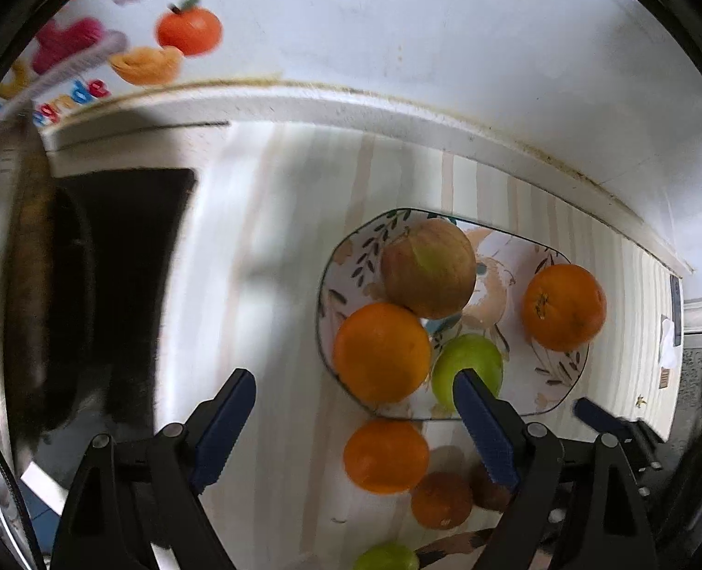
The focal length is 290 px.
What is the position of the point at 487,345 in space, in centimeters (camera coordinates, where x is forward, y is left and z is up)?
(17.5, -9.3, -4.1)

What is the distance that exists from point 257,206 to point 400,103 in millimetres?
151

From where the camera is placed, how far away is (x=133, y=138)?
216mm

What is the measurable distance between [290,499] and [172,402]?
129 millimetres

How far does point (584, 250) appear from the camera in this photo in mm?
261

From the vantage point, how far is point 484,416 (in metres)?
0.08

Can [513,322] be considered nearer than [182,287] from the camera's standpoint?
No

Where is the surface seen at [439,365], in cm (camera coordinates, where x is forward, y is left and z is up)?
(17.5, -5.9, -5.3)

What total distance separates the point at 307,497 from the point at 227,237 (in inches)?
9.04

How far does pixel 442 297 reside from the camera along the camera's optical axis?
0.556ft

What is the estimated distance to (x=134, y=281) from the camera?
193 millimetres

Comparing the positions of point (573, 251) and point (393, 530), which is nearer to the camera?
point (393, 530)

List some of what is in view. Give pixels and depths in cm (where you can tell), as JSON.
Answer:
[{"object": "green fruit", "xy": [483, 358], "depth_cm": 16.8}, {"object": "steel pan", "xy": [9, 280]}, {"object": "striped counter", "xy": [268, 257], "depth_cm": 21.5}, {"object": "dark reddish fruit", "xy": [441, 499], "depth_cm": 15.9}, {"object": "patterned plate", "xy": [555, 386], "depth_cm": 21.2}, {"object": "brownish apple", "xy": [427, 268], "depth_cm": 16.2}]

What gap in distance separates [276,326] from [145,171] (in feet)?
0.67

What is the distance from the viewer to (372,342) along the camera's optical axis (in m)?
0.16

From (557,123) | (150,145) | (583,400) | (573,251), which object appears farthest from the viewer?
(573,251)

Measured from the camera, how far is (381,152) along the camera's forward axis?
240 millimetres

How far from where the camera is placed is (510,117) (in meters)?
0.19
